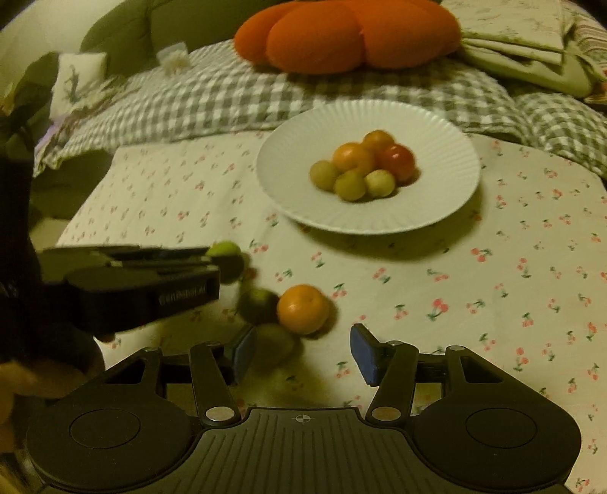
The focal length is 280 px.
<question>If the red tomato at pixel <397, 160> is tapped gently on its left side as the camera sees it, so it shifts a bit, are the orange fruit at pixel <302, 309> and the red tomato at pixel <397, 160> closer together or further apart afterwards?</question>
<answer>further apart</answer>
<question>If detections are sorted by top-left-origin y in descending order, which comes first, the orange fruit at pixel <302, 309> or the red tomato at pixel <397, 160>?</question>
<answer>the orange fruit</answer>
<question>Which half of the photo could you skip when looking for the red tomato at pixel <397, 160>, left or right?</question>
<answer>left</answer>
<question>If you stood in front of the camera facing into its lens, which hand would be on the side of the white ribbed plate at pixel <445, 157>: left or right?</question>
<answer>left</answer>
